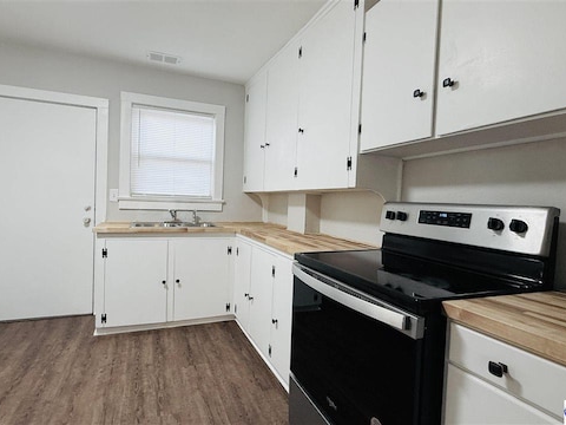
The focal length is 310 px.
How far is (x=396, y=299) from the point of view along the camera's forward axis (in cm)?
92

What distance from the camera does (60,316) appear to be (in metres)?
2.69

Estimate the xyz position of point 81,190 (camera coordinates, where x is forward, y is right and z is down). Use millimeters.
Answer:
(2724, -1873, -202)

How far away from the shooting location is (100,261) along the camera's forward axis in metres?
2.34

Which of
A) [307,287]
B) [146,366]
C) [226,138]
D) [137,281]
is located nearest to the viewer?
[307,287]

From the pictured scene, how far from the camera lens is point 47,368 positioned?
6.21 ft

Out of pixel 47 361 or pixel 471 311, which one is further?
pixel 47 361

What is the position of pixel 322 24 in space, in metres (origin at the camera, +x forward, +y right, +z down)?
(1.94, 0.24, -1.17)

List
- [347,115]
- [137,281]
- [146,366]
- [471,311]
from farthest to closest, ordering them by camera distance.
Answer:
[137,281]
[146,366]
[347,115]
[471,311]

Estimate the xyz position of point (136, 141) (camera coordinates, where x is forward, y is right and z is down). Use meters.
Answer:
(2.92, -1.45, -0.70)

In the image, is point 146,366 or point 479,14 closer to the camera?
point 479,14

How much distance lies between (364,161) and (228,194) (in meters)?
1.97

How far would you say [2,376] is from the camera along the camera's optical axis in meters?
1.78

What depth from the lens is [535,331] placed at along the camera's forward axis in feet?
2.24

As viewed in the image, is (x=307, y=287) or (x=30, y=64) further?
(x=30, y=64)

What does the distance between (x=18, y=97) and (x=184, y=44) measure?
5.01ft

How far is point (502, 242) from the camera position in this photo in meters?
1.10

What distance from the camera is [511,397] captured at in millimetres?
727

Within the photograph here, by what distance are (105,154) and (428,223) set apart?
2.77m

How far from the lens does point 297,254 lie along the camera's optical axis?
4.98 feet

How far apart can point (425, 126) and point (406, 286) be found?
663 millimetres

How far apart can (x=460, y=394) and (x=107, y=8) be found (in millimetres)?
2717

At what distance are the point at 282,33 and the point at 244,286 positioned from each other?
1.96 metres
